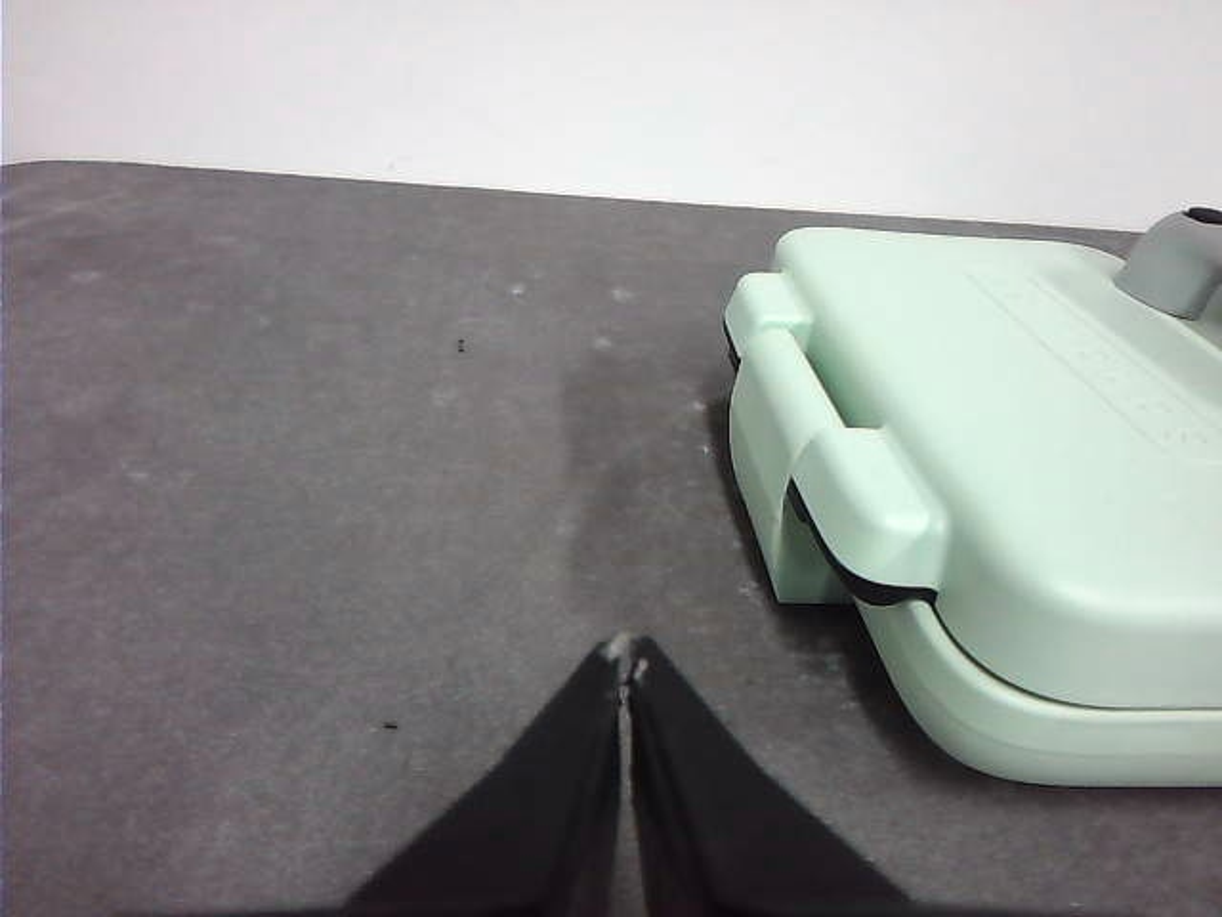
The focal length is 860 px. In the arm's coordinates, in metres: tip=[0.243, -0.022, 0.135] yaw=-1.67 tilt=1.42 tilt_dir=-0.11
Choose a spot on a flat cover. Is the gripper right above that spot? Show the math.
Flat cover: pixel (1012, 478)
Going straight down, the gripper lands: below the image
Error right in the image ~ 0.102 m
Error up in the image ~ 0.104 m
Image right, in the arm's axes = (cos(yaw), sin(yaw)) = (cos(-1.67), sin(-1.67)) = (-0.099, -0.995)
Image up, in the arm's axes = (-sin(yaw), cos(yaw)) = (0.995, -0.099)
Move = error right * image right + error up * image up = 0.102 * (-0.099, -0.995) + 0.104 * (0.995, -0.099) = (0.093, -0.112) m
New position = tip + move = (0.243, -0.022) + (0.093, -0.112) = (0.336, -0.134) m
Distance to move = sqrt(0.093**2 + (-0.112)**2) = 0.146 m
Lined up (within 0.02 m)? 0.146 >= 0.02, so no
